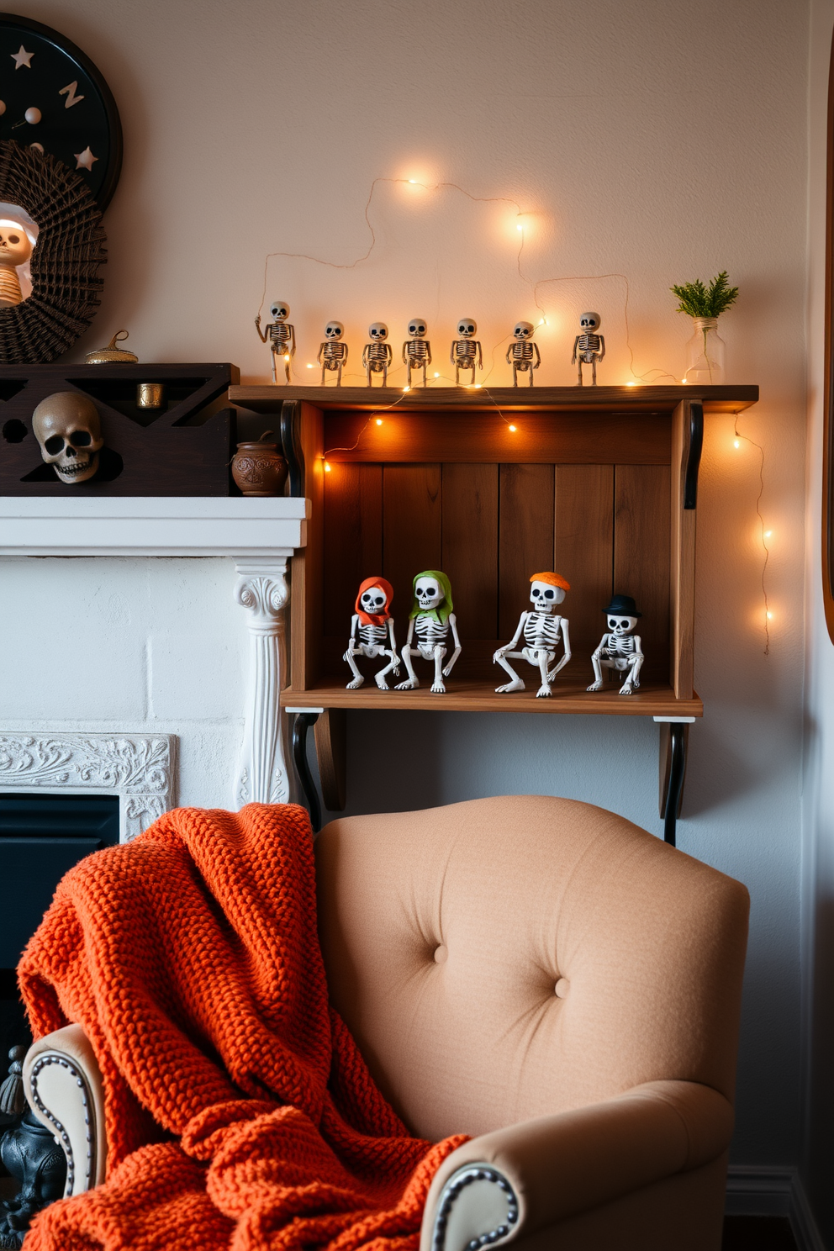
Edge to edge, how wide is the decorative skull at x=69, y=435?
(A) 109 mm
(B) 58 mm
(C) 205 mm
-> A
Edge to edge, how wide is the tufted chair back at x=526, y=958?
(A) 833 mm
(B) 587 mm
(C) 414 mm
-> B
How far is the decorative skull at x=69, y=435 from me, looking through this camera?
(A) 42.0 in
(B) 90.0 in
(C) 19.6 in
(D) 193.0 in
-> B
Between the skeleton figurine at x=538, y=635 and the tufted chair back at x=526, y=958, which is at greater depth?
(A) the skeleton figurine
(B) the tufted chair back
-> A
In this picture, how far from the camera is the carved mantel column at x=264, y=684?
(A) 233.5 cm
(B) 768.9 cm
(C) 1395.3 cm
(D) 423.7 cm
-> A
